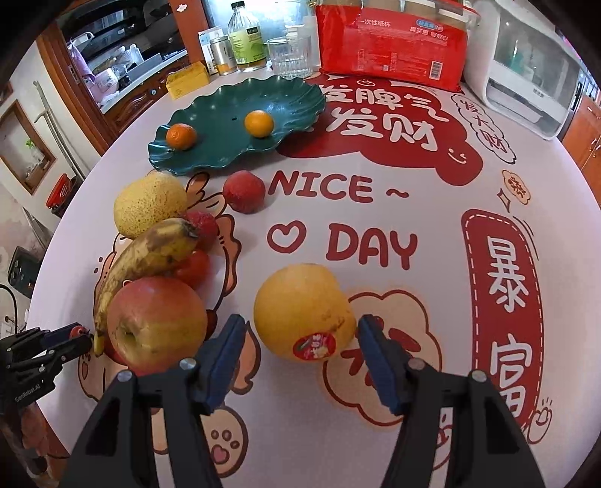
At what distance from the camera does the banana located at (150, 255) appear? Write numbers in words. one hundred nineteen millimetres
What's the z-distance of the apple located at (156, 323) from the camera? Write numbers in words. one hundred millimetres
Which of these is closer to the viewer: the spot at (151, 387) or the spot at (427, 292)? the spot at (151, 387)
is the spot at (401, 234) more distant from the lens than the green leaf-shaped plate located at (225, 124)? no
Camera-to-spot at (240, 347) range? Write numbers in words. one hundred two millimetres
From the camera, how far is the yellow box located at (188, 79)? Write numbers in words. three hundred sixty-five millimetres
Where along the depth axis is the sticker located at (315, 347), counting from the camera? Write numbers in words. one hundred one millimetres
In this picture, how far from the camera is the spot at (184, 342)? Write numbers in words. one hundred ten millimetres
